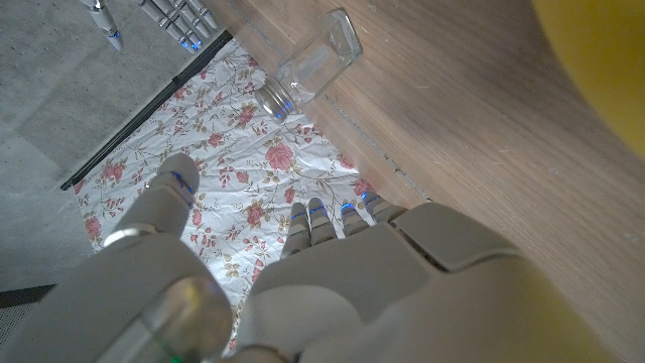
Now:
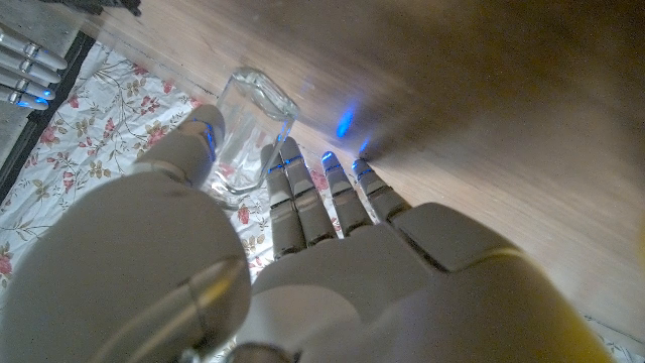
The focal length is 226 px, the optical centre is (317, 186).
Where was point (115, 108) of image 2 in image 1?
[227, 85]
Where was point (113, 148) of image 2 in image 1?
[214, 113]
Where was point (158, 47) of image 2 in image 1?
[278, 20]
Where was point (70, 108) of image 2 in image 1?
[199, 78]
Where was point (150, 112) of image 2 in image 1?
[249, 94]
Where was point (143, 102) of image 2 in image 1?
[247, 86]
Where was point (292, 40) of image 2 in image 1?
out of view
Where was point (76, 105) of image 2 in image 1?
[203, 77]
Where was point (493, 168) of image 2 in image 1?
[490, 52]
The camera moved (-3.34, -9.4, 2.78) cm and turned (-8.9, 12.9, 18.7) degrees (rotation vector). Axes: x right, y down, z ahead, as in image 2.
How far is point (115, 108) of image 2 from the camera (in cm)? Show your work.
Same point in image 1: (227, 85)
Lens distortion: small, but non-square pixels can throw off triangulation
Depth ≈ 61.5 cm
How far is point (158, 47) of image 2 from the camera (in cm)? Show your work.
Same point in image 1: (278, 20)
Lens distortion: small, but non-square pixels can throw off triangulation
Depth ≈ 23.8 cm
